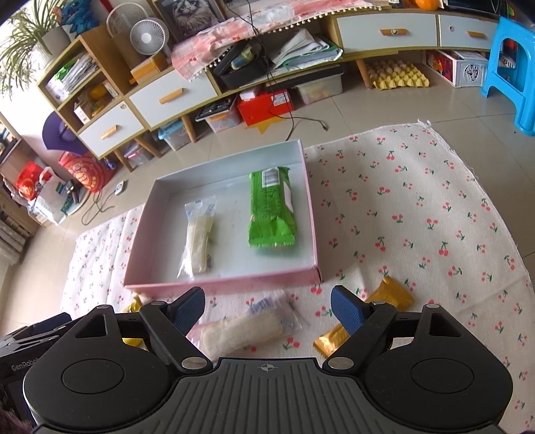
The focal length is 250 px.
If the pink box near (x=240, y=267) were laid flat and centered on top of the green packet near (x=274, y=226), would it overhang the edges?
Yes

Holding which one near the lens would still let the robot see more of the scene, the pink box near (x=240, y=267) or the green packet near (x=274, y=226)?
The green packet

